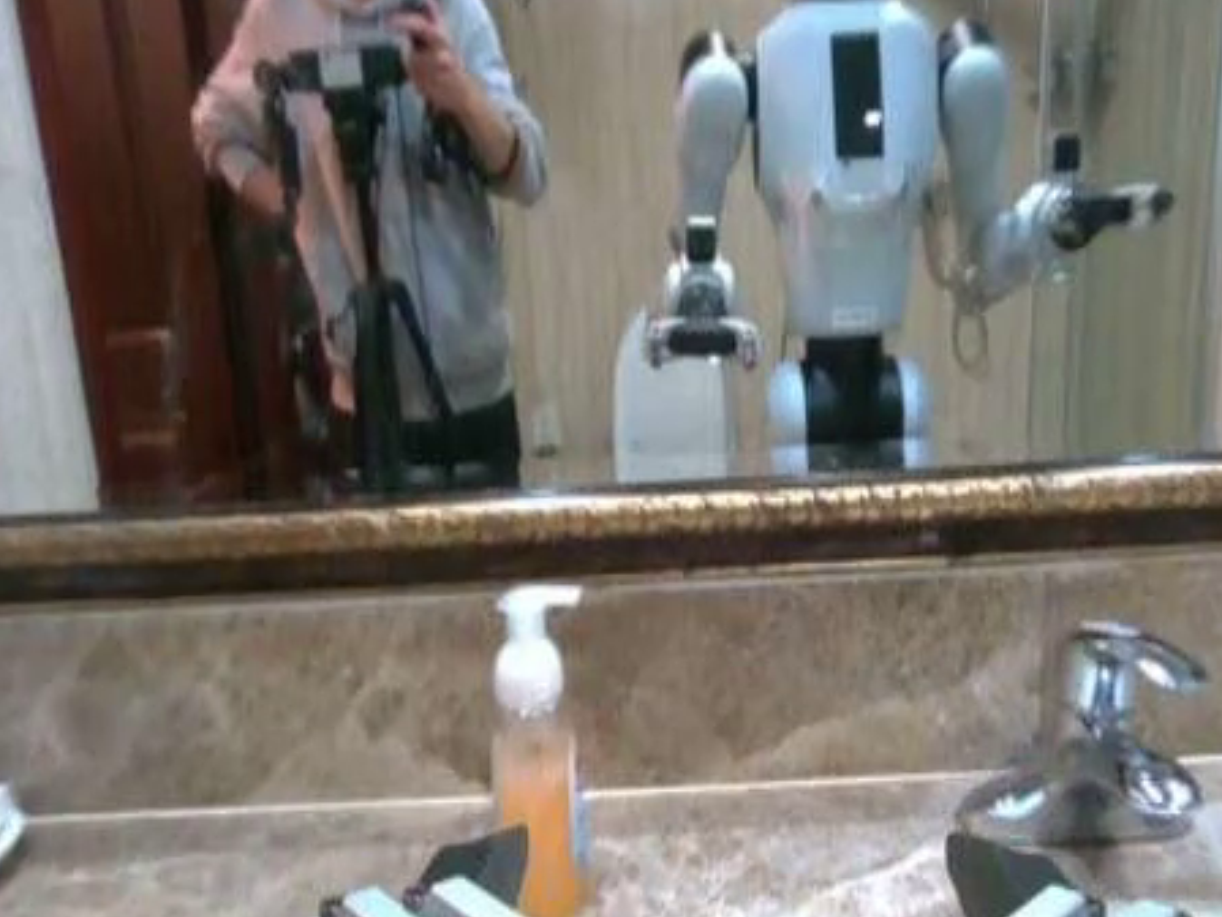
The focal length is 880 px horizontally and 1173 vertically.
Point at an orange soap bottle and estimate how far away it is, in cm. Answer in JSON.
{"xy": [534, 782], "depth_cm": 42.7}
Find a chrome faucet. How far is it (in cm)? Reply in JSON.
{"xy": [1084, 790], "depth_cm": 44.7}
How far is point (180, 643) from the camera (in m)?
0.519
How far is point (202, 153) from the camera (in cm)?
135.0
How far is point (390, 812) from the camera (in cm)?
52.9
